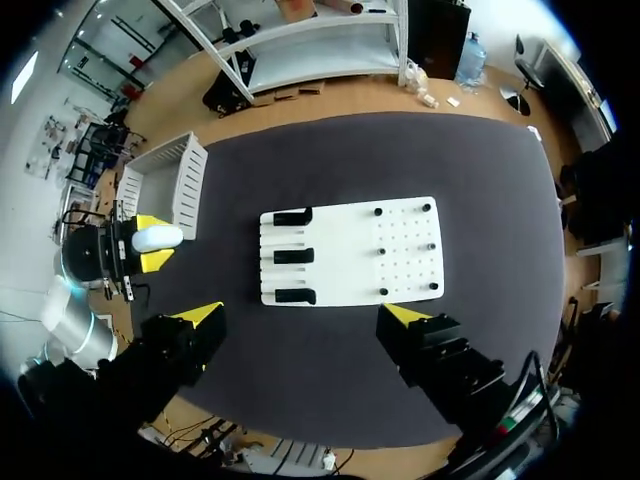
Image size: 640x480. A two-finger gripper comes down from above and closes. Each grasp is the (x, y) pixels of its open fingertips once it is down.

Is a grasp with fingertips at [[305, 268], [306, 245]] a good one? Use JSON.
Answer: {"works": true}

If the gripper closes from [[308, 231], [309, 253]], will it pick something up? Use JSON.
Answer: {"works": false, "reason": "finger_hits_object"}

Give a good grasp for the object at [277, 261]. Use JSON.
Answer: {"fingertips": [[298, 244], [298, 270]]}

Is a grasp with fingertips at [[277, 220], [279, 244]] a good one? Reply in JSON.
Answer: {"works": false, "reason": "finger_hits_object"}

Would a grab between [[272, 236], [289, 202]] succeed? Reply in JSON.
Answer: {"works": true}

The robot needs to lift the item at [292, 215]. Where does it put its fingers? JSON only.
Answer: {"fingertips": [[296, 208], [296, 232]]}

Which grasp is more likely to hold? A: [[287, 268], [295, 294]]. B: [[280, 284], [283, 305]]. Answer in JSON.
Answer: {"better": "B", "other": "finger_hits_object"}

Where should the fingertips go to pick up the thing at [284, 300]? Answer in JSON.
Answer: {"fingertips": [[298, 281], [299, 307]]}

